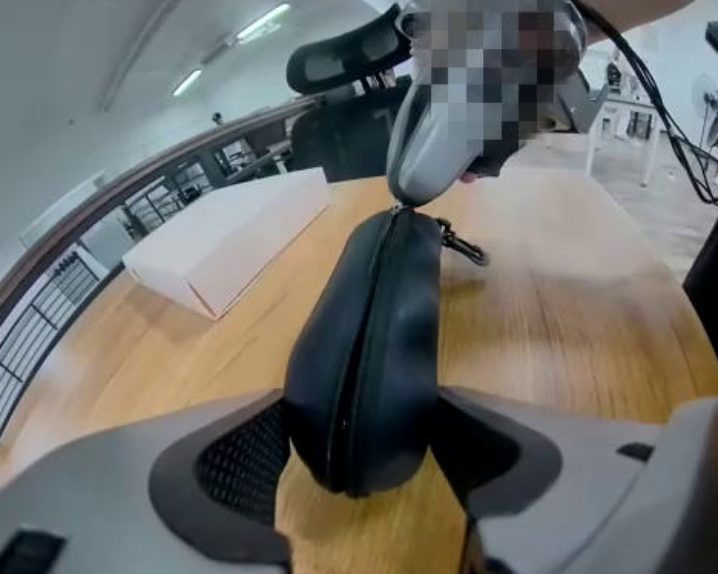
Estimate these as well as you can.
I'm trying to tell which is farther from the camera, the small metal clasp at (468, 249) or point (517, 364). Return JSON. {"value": "small metal clasp at (468, 249)"}
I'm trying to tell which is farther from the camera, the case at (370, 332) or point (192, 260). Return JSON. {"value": "point (192, 260)"}
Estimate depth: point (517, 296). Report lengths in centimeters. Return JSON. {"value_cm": 14.5}
